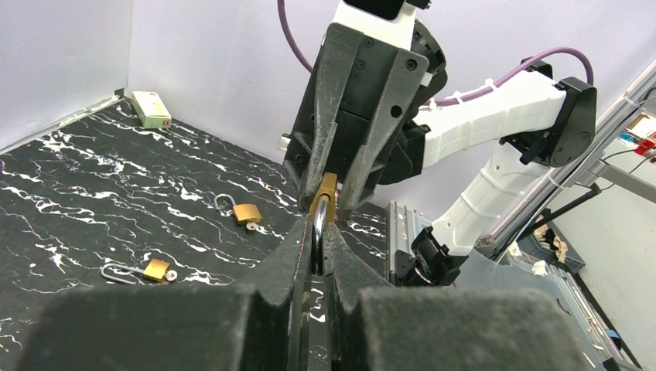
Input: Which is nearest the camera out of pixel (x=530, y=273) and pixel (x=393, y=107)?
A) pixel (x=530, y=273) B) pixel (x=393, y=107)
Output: B)
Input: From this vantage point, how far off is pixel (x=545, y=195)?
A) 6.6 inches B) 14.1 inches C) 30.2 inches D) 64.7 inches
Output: C)
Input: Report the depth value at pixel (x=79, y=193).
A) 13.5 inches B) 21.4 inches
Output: B)
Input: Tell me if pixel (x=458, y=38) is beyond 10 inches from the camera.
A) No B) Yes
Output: B)
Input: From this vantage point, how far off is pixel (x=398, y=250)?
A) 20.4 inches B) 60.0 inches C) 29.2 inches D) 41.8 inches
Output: C)
